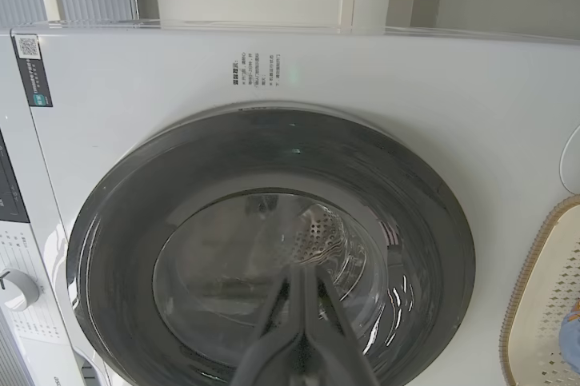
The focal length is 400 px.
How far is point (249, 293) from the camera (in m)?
0.551
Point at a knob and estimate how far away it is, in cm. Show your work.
Position in the image: (13, 286)
Endpoints: (1, 272), (26, 307)
Size in pixels = √((26 − 1)² + (307 − 272)²) = 43 px
Actual size ≈ 5.2 cm
Distance from the camera = focal length × actual size / size in pixels = 400 × 5.2 / 43 = 48.4 cm
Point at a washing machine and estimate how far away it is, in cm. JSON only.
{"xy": [180, 157], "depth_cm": 36.0}
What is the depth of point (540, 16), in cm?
63.6
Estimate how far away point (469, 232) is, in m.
0.423
